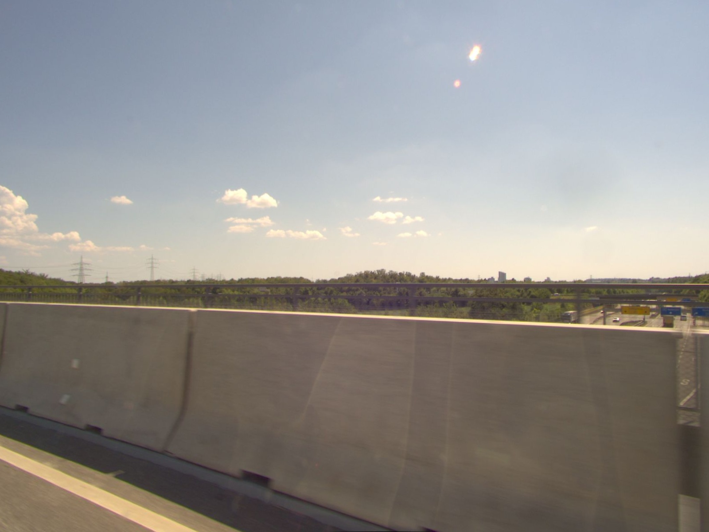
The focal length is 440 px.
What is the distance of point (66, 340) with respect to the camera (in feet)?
15.9

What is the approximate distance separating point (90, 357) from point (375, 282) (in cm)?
346

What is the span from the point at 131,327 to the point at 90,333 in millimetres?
729

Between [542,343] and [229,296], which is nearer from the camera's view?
[542,343]

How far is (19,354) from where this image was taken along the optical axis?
5394 mm

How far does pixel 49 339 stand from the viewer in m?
5.09

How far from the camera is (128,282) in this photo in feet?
31.1

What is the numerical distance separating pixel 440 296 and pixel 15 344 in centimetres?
524

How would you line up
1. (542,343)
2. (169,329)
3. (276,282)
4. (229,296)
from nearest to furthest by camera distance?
(169,329) → (542,343) → (276,282) → (229,296)

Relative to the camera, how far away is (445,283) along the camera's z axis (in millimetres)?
5633

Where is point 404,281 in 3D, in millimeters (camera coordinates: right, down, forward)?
(705, 209, 6009)

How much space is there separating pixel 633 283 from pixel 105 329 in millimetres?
5452

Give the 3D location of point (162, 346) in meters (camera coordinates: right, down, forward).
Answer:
(-1.69, 0.68, 3.96)

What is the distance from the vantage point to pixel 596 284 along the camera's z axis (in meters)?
4.63

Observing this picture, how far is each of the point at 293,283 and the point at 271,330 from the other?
3851mm

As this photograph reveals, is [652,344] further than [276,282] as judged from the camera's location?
No

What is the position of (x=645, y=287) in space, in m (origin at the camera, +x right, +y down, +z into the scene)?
(3.05, 0.21, 4.38)

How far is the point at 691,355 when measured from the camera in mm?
4055

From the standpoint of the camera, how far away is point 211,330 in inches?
144

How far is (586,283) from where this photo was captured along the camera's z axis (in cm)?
468

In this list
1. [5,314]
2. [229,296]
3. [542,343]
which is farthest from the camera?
[229,296]

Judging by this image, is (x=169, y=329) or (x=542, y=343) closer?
(x=169, y=329)

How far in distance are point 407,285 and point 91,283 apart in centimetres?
784
